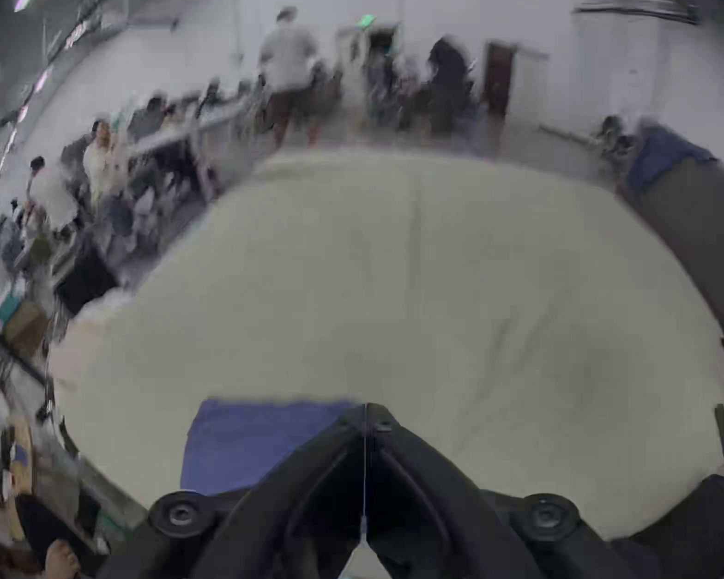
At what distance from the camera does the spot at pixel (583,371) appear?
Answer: 36.5 cm
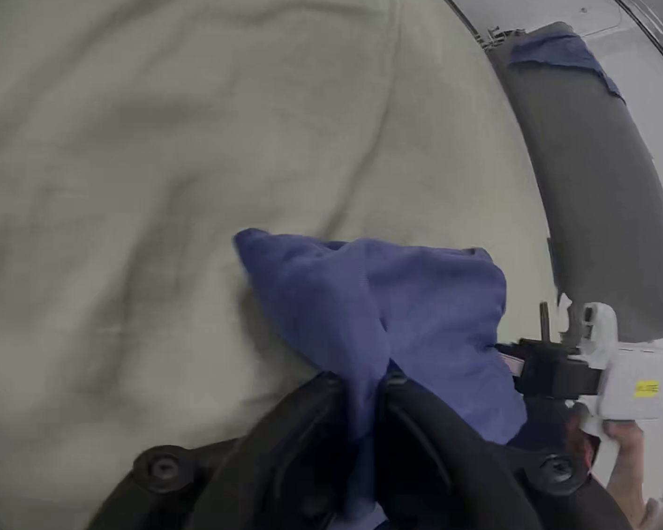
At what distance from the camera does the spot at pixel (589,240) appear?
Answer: 62.6 cm
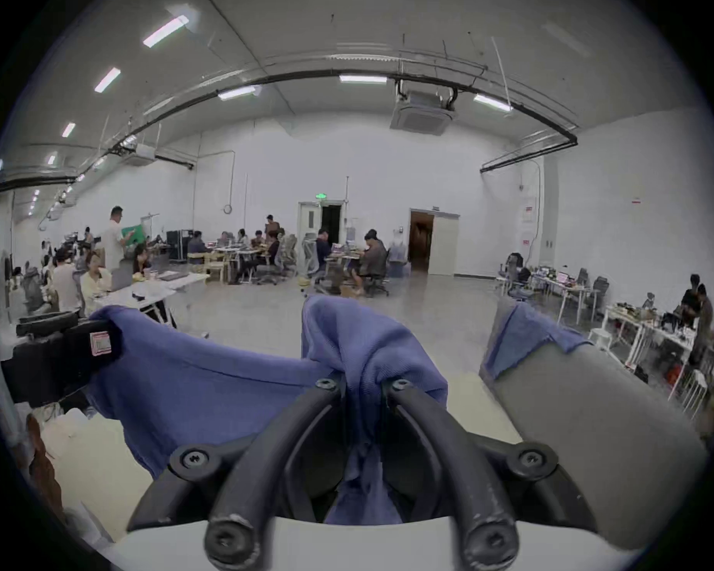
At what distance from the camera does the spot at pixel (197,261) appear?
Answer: 435.2 cm
